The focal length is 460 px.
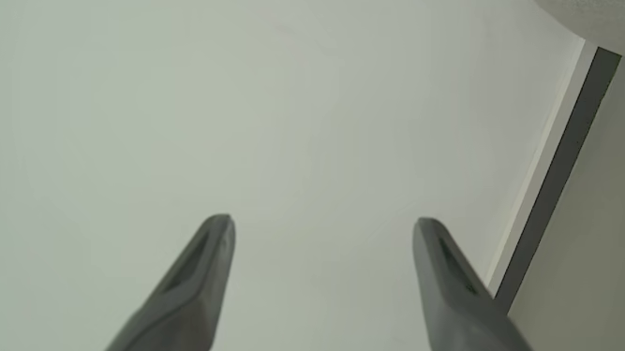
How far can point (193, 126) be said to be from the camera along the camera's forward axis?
657 mm

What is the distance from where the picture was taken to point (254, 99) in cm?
64.7

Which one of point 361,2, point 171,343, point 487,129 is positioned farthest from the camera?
point 487,129

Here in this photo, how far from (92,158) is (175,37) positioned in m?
0.215

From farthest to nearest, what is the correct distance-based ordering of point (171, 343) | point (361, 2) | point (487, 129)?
point (487, 129) > point (361, 2) > point (171, 343)

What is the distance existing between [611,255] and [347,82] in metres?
0.450

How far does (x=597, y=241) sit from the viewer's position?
0.656m

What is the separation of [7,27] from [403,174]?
1.859 feet

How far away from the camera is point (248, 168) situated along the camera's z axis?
68.9cm

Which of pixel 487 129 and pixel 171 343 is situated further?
pixel 487 129

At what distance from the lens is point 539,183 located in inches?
28.54

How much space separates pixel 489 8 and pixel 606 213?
34.1cm

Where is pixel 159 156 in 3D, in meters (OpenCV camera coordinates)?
(-0.221, -0.026, 0.672)

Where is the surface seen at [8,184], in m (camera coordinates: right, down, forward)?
(-0.439, 0.014, 0.670)

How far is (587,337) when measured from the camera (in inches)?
25.53

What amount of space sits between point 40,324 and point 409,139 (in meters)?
0.690

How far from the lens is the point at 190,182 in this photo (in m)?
0.692

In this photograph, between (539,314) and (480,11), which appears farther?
(539,314)

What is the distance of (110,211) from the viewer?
2.302 feet

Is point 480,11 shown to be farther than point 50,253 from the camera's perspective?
No

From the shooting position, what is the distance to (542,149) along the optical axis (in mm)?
704

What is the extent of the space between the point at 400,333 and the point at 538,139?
0.432 metres

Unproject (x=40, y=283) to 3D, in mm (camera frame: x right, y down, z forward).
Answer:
(-442, 176, 743)
